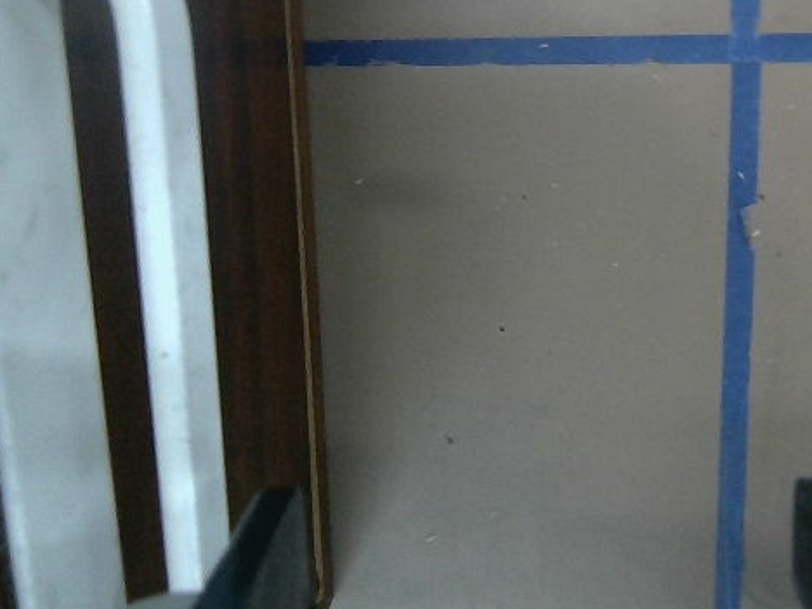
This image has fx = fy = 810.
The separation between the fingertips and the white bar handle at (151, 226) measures 3.6 in.
